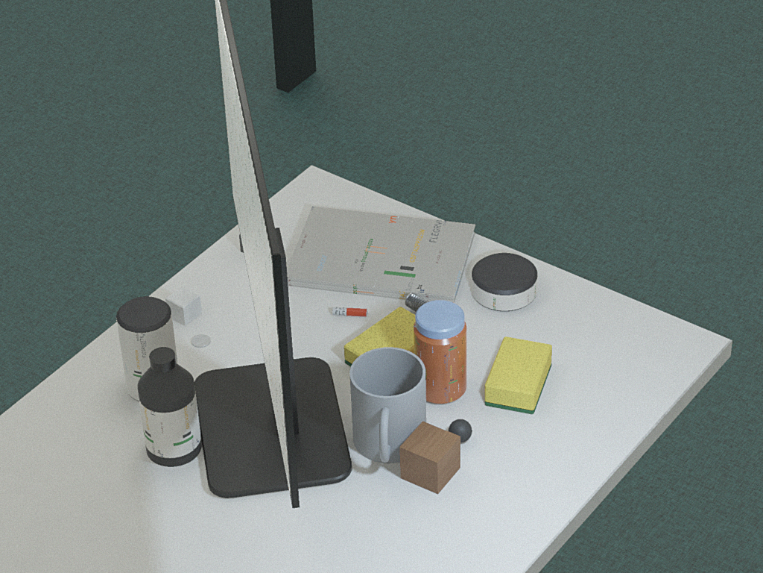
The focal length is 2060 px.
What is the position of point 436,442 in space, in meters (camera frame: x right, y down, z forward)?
(0.063, 0.179, 2.381)

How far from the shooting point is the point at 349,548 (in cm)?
232.5

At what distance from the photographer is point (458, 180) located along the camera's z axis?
420.9 cm

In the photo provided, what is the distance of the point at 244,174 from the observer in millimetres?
2271

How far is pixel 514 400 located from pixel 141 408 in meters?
0.45

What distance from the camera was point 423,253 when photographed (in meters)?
2.71

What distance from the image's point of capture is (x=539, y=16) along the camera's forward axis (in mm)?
4683

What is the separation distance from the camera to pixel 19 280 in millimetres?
3999

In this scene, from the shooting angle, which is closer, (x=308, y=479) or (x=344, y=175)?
(x=308, y=479)

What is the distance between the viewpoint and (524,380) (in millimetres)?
2483

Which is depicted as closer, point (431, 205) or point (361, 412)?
point (361, 412)

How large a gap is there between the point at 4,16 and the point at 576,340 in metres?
2.52

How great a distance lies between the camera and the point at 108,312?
3917 mm

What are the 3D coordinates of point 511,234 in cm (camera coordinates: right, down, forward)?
(25.6, -10.2, 406.5)

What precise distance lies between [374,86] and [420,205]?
1.451 ft

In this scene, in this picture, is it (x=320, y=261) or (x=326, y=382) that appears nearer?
(x=326, y=382)

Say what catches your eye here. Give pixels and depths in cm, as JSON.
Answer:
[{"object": "can", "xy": [142, 336], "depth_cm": 244.8}, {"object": "monitor", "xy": [245, 389], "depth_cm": 252.2}]

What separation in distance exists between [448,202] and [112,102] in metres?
0.81
